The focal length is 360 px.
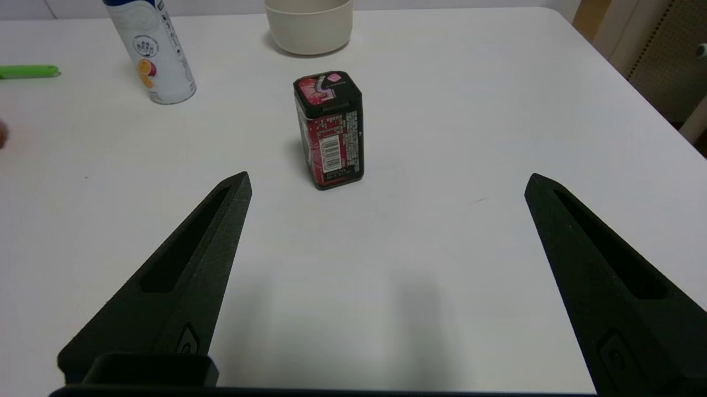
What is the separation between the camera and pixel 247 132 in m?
0.360

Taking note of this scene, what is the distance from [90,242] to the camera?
26.4cm

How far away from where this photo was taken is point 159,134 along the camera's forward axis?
1.181 ft

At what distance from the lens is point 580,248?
0.093 meters

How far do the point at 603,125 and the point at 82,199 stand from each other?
0.491 m

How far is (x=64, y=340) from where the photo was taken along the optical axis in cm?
21.2

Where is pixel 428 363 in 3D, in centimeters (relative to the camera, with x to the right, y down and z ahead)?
(4.1, 9.0, 20.2)

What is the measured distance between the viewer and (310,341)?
0.212 m

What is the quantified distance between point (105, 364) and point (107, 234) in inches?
10.03

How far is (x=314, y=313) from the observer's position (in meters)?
0.224

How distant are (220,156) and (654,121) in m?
0.439

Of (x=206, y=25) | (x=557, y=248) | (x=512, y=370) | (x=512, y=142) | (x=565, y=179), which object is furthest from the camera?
(x=206, y=25)

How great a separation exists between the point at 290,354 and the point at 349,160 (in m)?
0.147

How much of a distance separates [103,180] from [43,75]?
0.251m

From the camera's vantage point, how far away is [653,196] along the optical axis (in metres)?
0.295

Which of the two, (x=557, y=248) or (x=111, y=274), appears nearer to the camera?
(x=557, y=248)

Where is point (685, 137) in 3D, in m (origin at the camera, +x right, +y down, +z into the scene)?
(0.998, -0.201, 1.083)

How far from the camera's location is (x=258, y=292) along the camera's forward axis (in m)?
0.235

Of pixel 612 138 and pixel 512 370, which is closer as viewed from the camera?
pixel 512 370

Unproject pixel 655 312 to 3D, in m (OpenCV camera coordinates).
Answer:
(0.062, 0.023, 0.074)

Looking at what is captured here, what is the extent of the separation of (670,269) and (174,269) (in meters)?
0.305

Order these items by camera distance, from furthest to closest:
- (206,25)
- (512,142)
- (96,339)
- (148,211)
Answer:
1. (206,25)
2. (512,142)
3. (148,211)
4. (96,339)

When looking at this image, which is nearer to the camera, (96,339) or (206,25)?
(96,339)
